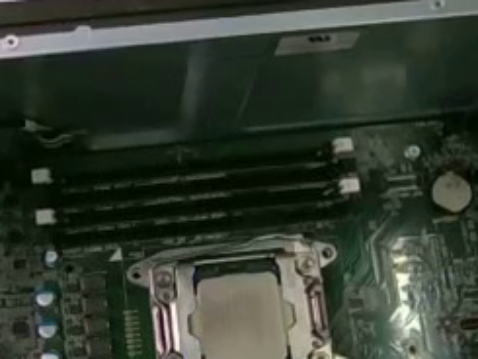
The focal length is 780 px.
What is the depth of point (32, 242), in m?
0.38
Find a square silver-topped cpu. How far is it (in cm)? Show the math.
Location: (240, 315)
Edge pixels: (154, 334), (326, 309)
Size in pixels = √((326 - 154)² + (334 - 309)²) = 174 px
True size ≈ 8.3 cm
Depth = focal length × true size / size in pixels = 780 × 8.3 / 174 = 37.2 cm
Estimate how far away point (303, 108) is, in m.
0.36
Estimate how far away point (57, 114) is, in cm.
33.9
